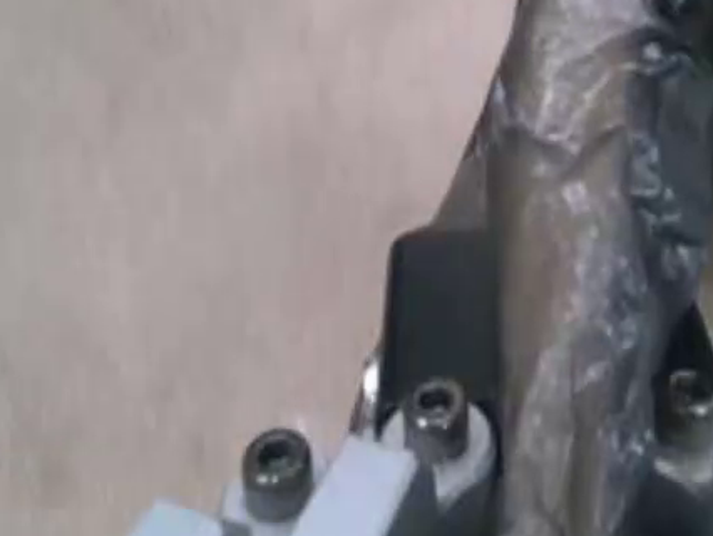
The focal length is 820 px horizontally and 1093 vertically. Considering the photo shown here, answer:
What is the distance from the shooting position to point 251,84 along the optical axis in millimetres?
561

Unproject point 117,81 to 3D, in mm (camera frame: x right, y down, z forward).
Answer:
(-152, -91, 546)

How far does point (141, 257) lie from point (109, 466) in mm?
96

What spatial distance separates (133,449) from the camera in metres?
0.446

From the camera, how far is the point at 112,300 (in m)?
0.481

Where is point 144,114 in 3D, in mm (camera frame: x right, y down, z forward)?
(-133, -74, 539)

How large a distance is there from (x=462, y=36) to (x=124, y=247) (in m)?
0.269

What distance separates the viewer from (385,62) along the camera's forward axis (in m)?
0.589

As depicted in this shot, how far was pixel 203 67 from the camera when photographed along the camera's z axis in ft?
1.839

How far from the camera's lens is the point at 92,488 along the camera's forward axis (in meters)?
0.437

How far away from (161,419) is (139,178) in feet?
0.399

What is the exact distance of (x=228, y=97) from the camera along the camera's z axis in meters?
0.554

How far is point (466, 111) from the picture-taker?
0.579m

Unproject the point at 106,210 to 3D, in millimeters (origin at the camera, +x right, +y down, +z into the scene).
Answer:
(-146, -26, 505)

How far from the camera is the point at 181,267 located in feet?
1.627
